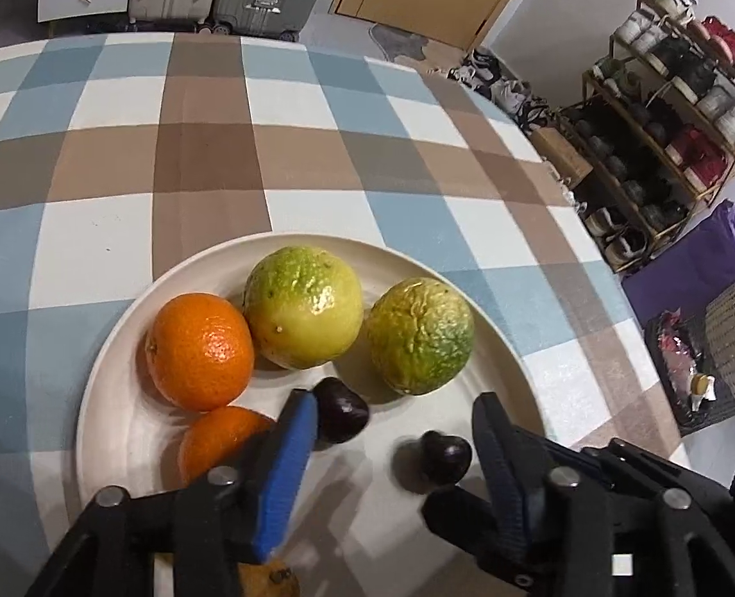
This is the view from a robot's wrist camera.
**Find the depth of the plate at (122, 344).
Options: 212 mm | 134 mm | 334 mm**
134 mm

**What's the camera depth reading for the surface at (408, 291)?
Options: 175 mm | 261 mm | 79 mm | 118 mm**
175 mm

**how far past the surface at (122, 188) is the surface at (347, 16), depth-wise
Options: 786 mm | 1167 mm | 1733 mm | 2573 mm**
1733 mm

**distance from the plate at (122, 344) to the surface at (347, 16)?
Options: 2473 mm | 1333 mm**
2473 mm

